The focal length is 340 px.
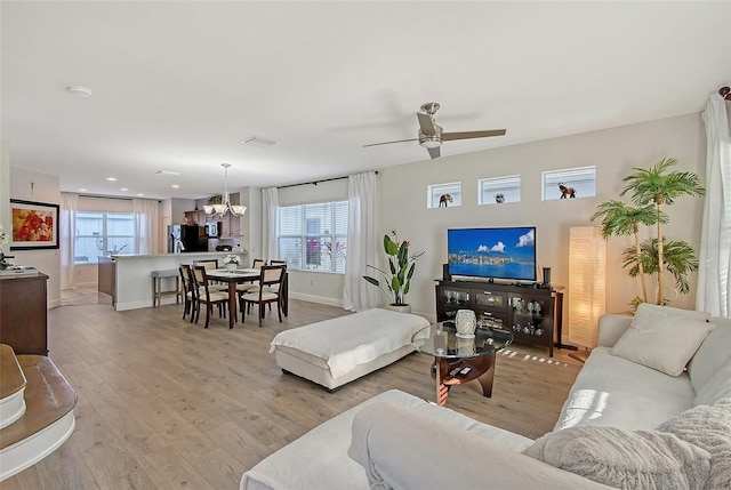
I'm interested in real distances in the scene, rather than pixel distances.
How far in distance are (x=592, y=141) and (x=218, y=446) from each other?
4745 mm

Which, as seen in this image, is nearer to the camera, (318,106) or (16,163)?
(318,106)

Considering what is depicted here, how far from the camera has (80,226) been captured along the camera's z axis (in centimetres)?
946

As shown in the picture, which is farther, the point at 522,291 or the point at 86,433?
the point at 522,291

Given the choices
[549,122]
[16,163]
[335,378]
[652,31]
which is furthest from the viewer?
[16,163]

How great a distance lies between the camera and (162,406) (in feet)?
9.02

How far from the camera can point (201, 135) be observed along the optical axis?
4074mm

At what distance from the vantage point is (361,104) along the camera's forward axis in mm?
3168

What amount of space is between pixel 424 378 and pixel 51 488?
2.70m

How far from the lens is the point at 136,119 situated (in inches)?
138

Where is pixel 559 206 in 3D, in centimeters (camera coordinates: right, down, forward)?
(240, -48, 428)

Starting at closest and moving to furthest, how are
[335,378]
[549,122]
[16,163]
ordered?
[335,378]
[549,122]
[16,163]

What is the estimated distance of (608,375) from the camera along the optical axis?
2.26 metres

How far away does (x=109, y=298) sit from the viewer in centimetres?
750

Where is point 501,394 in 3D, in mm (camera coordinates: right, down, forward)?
(1172, 1285, 2959)

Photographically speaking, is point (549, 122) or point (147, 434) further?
point (549, 122)

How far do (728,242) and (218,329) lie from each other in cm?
586

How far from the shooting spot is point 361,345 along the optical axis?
3133 millimetres

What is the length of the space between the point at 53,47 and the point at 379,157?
3.77m

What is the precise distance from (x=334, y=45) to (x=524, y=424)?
291 centimetres

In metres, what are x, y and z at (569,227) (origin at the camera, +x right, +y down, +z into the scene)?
(2.49, -0.21, 4.20)

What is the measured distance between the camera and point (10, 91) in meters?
2.83

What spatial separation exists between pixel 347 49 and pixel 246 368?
10.1ft
